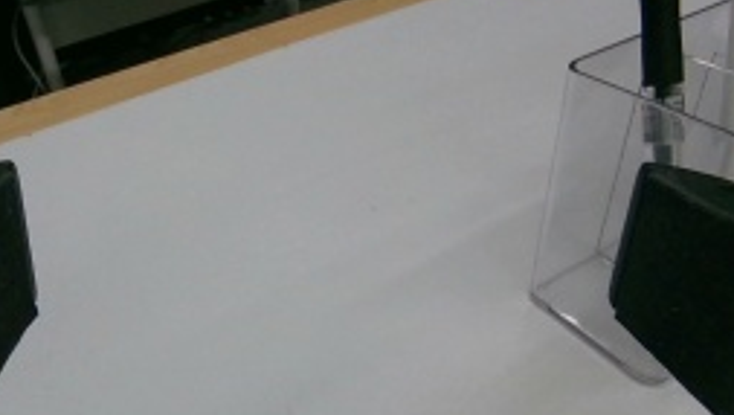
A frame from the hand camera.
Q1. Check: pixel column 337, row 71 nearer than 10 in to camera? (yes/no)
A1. no

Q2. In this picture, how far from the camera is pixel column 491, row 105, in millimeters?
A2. About 403 mm.

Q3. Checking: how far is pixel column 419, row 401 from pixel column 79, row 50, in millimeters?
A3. They're about 2346 mm apart.

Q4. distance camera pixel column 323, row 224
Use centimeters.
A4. 31.3 cm or so.

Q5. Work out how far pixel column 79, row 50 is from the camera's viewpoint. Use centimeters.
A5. About 220.9 cm.

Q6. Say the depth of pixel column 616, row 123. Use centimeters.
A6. Looks like 20.2 cm.

